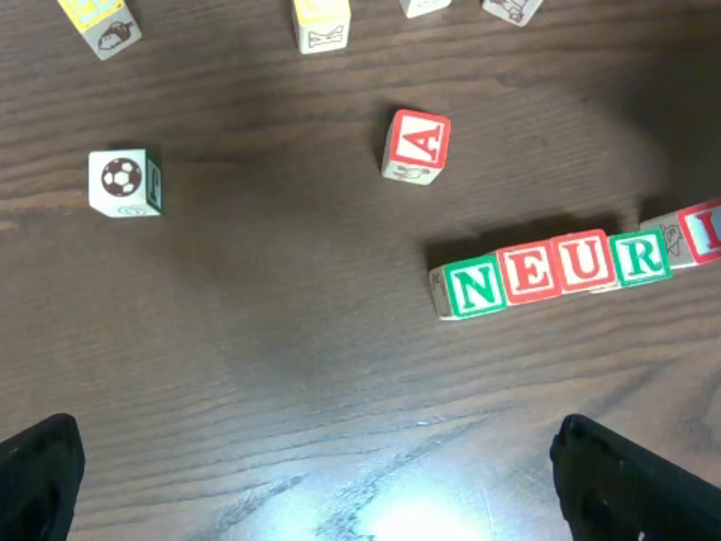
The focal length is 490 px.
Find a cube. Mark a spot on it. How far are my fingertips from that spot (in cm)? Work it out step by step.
Where the fingertips would meet: at (308, 445), depth ≈ 9.5 cm
Cube: at (123, 172), depth ≈ 25.3 cm
Ahead = object depth - fingertip depth = 25.3 - 9.5 = 15.8 cm
Right of the fingertips ≈ -9.8 cm
Down from the fingertips ≈ -8.6 cm
Straight-line distance = sqrt(ahead^2 + right^2 + down^2) = sqrt(15.8^2 + (-9.8)^2 + (-8.6)^2) = 20.5 cm
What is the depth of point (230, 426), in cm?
27.1
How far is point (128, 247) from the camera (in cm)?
28.1
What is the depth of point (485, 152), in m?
0.291
